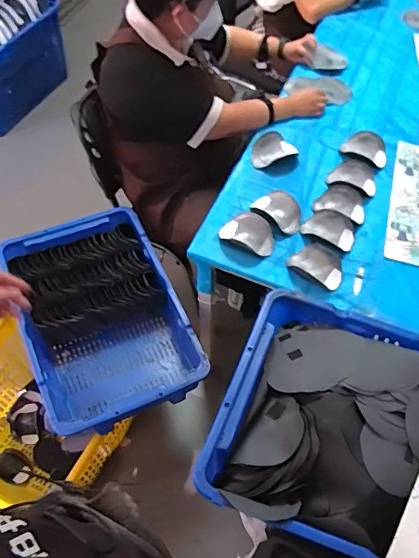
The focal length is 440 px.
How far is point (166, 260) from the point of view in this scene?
159.8 centimetres

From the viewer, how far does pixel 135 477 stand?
1.511 metres

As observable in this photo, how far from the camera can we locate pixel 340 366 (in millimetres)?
806

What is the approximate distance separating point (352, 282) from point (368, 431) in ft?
1.550

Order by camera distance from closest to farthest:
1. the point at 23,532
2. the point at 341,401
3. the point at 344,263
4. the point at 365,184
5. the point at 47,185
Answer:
the point at 23,532, the point at 341,401, the point at 344,263, the point at 365,184, the point at 47,185

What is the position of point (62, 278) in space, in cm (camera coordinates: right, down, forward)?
(-43.2, 1.2, 137.7)

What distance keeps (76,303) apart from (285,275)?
2.037 ft

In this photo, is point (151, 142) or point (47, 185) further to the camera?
point (47, 185)

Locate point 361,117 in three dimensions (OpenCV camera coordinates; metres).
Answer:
(0.491, -0.501, 1.492)

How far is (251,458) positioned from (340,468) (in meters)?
0.152

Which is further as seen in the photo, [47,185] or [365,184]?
[47,185]

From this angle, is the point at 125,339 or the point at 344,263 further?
the point at 125,339

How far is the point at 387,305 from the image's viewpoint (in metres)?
1.076

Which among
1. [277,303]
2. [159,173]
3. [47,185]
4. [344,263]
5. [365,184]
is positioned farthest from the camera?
[47,185]

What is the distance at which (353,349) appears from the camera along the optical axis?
2.732 feet

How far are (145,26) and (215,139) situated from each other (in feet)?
1.063

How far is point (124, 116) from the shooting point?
1.422 m

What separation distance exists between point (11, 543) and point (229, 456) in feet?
1.346

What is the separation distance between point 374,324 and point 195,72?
0.892m

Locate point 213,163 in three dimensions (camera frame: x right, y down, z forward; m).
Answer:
(0.019, -0.341, 1.451)

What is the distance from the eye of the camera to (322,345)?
0.853m

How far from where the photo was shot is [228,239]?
3.857ft

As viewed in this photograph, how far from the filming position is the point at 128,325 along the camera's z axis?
1.433 m
